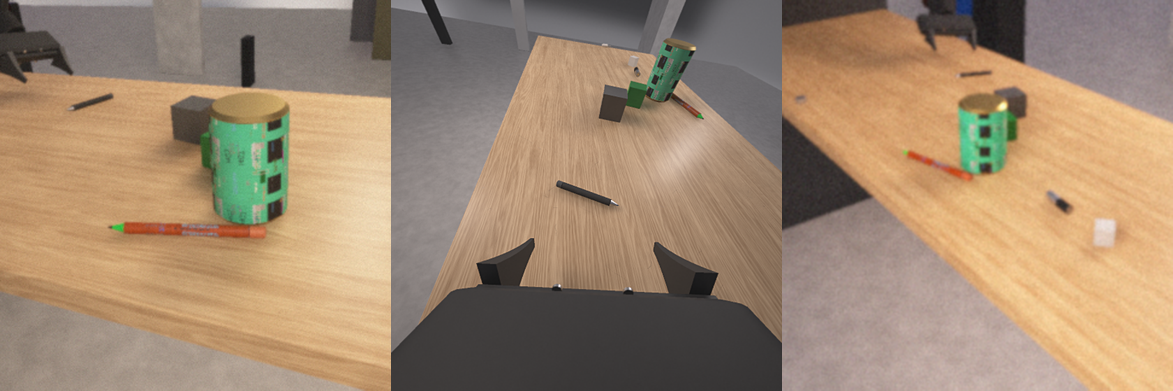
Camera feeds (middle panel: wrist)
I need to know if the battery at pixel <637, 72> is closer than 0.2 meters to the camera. No
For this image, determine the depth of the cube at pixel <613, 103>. 0.288 meters
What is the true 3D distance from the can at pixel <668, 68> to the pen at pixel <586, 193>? 0.381 meters
